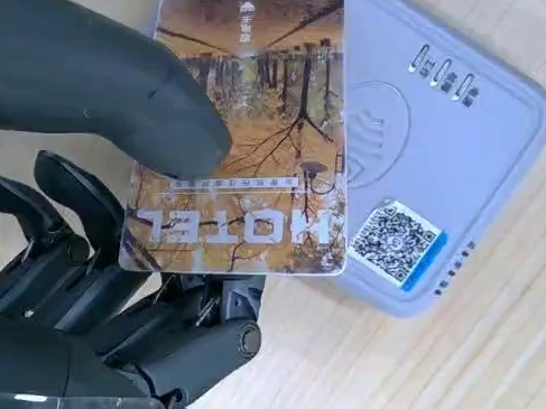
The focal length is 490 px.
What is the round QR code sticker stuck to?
The QR code sticker is square rather than round, and it is stuck to the pale flat device.

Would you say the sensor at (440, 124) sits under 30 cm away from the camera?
Yes

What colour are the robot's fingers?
The robot's fingers are black.

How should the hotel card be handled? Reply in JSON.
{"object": "hotel card", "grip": "pinch gently by the edge", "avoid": "bending or scratching it"}

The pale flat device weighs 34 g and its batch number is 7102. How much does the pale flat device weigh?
The pale flat device weighs 34 g.

